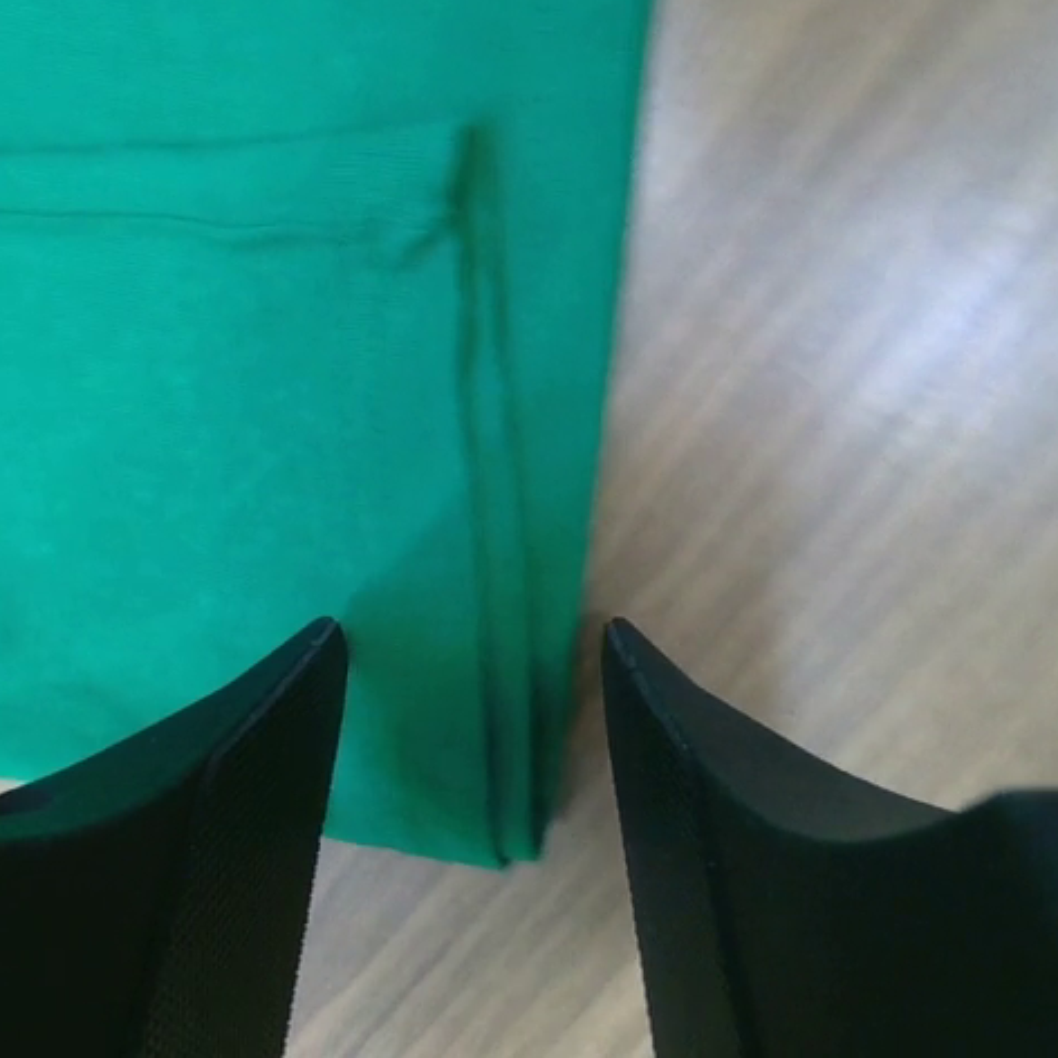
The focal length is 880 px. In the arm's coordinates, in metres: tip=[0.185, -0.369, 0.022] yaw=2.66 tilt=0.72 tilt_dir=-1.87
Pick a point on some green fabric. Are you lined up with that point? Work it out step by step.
Green fabric: at (198, 294)
Where the gripper would land if lowered straight down: (473, 633)
Gap right in the picture ≈ -0.048 m
Gap up in the picture ≈ 0.059 m
Picture right, in the arm's axes = (cos(yaw), sin(yaw)) = (cos(2.66), sin(2.66)) = (-0.886, 0.463)
Picture up, in the arm's axes = (-sin(yaw), cos(yaw)) = (-0.463, -0.886)
Move = gap right * picture right + gap up * picture up = -0.048 * (-0.886, 0.463) + 0.059 * (-0.463, -0.886) = (0.015, -0.074) m
Target = tip + move = (0.185, -0.369) + (0.015, -0.074) = (0.200, -0.443) m
Distance to move = sqrt(0.015^2 + (-0.074)^2) = 0.076 m
Lined up (within 0.02 m)? 0.076 >= 0.02, so no
